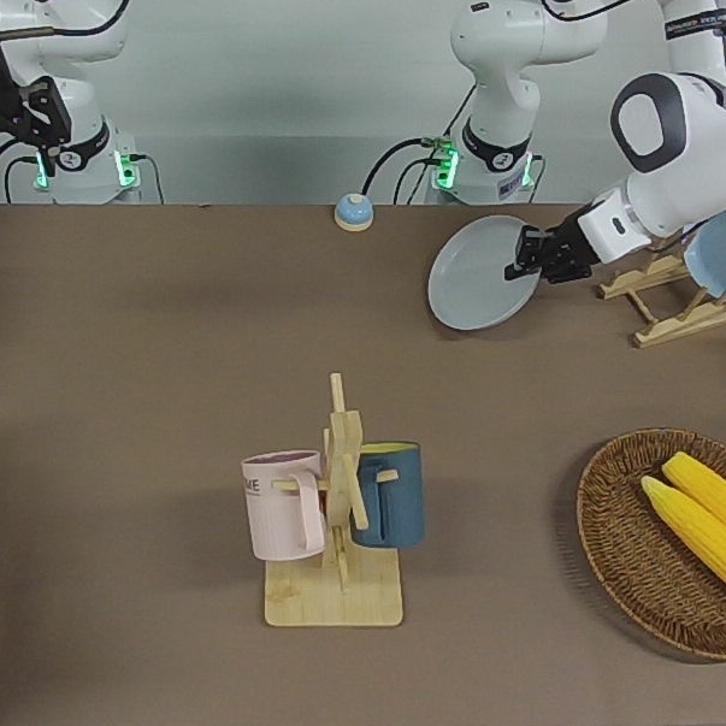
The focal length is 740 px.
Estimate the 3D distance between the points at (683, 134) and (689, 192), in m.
0.063
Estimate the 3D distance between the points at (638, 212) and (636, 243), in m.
0.038
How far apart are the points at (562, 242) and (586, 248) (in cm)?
3.9
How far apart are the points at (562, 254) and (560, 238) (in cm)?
2.7
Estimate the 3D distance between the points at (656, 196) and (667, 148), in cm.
5.6
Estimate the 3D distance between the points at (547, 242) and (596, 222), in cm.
11.0
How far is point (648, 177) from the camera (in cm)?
85.2
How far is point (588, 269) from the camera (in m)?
1.022
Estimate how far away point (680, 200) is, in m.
0.826
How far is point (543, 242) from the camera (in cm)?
97.7
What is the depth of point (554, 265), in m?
1.014
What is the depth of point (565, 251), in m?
0.984
